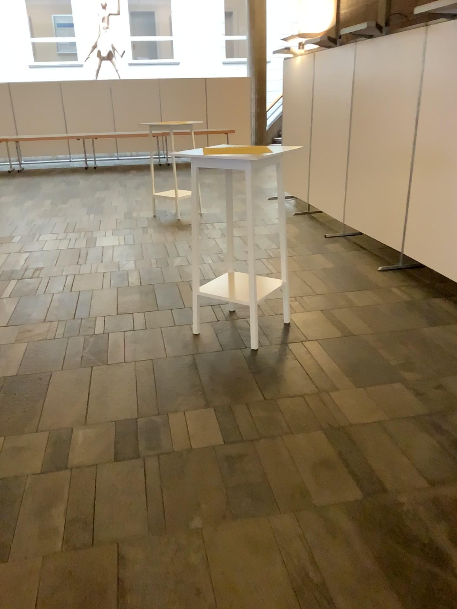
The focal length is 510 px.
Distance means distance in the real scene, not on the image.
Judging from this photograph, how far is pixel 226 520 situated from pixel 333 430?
742 millimetres

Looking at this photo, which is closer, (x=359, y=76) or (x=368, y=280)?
(x=368, y=280)

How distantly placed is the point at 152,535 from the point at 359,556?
734mm

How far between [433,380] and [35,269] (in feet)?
11.9

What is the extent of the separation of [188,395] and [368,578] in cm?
133

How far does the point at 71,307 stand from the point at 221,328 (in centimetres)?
125

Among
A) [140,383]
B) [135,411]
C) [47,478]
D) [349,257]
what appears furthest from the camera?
[349,257]

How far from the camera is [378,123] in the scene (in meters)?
4.66

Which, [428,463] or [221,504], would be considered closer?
[221,504]

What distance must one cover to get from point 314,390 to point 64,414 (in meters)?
1.31

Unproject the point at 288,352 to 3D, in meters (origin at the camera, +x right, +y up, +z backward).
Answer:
(0.36, -0.31, -3.14)

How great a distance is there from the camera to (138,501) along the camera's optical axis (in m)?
2.00

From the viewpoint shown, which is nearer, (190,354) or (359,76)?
(190,354)

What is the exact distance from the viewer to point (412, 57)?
13.3 ft

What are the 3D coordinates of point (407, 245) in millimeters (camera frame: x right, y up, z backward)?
(1545, 502, -4410)

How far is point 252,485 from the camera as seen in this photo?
2080mm

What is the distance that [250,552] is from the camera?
177cm

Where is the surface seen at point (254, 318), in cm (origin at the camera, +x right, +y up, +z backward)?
(16, -10, -313)

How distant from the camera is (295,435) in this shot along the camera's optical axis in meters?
2.38

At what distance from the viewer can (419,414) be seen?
251cm

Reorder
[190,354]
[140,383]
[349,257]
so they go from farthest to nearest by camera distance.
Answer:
[349,257] → [190,354] → [140,383]

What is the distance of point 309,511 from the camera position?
1936mm

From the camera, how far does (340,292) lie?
4.06 m
